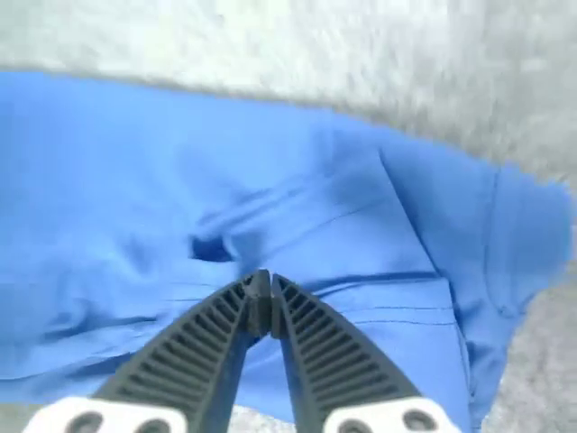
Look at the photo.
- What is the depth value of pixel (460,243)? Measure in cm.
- 16.3 centimeters.
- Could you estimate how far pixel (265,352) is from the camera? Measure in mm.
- 173 millimeters.
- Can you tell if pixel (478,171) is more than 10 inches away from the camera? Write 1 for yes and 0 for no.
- 0
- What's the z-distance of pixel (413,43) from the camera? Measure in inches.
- 6.4 inches.
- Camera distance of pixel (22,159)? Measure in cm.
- 18.0 centimeters.
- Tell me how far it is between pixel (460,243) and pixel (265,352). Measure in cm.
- 9.2 centimeters.
